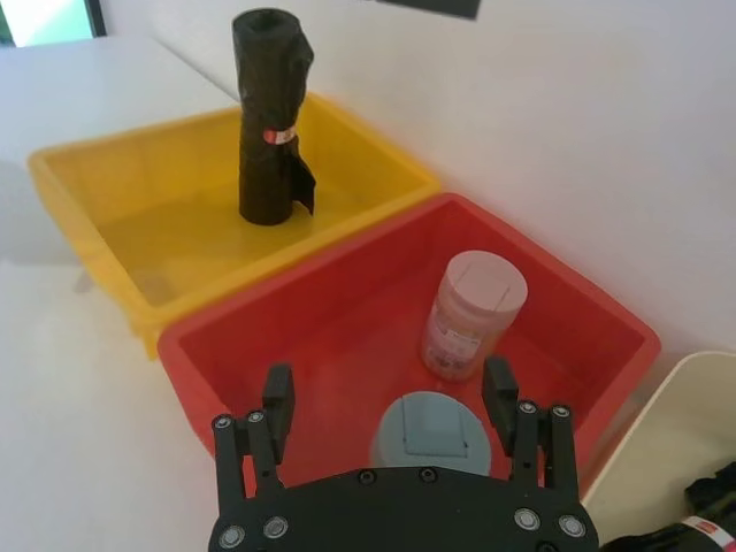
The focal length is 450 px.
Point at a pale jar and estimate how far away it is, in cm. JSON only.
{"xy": [473, 312], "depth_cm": 26.0}
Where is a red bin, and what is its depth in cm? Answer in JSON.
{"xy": [386, 390], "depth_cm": 30.0}
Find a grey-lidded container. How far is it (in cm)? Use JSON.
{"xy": [432, 431], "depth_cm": 19.5}
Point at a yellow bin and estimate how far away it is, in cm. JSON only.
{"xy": [102, 254], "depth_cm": 24.7}
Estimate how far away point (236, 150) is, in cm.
38.9
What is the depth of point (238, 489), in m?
0.128
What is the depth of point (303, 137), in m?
0.437
